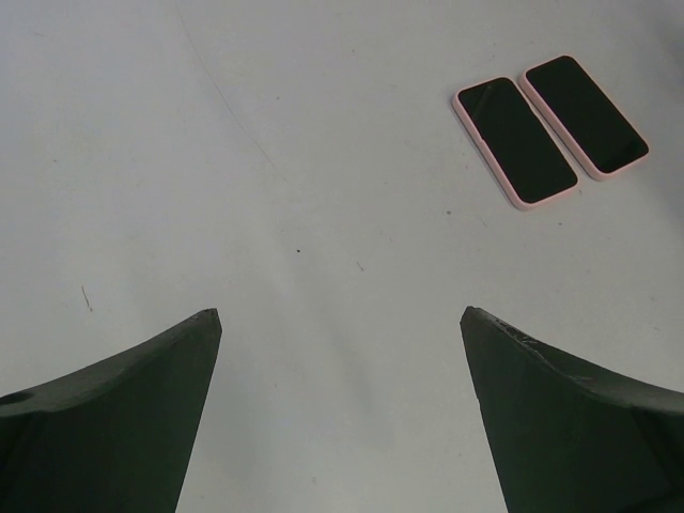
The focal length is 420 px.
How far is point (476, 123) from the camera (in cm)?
44.0
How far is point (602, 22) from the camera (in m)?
0.51
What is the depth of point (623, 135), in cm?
44.4
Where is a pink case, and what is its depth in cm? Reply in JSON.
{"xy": [516, 200], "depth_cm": 41.5}
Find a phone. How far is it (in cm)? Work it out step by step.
Position in the image: (596, 134)
Endpoints: (540, 65), (625, 168)
Size in pixels = √((625 − 540)² + (168 − 65)²) = 134 px
True size ≈ 14.8 cm
Distance from the camera = focal length × true size / size in pixels = 420 × 14.8 / 134 = 46.4 cm
